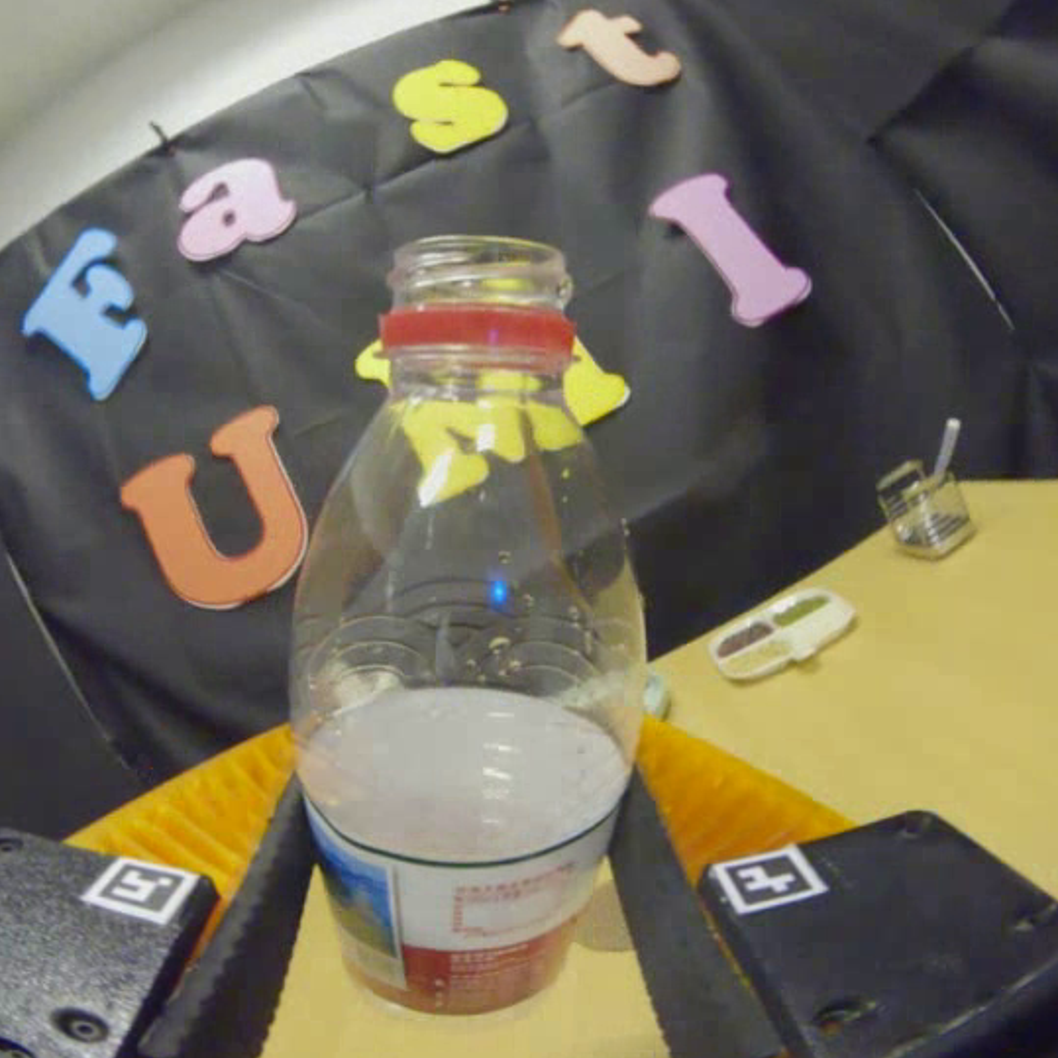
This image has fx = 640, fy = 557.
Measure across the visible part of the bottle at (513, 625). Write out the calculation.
Physical size ≈ 5.5 cm
Edge pixels: (295, 625), (642, 625)
Apparent size = 642 - 295 = 347 px
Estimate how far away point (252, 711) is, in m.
0.900
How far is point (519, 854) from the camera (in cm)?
8.3
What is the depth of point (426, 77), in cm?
105.1
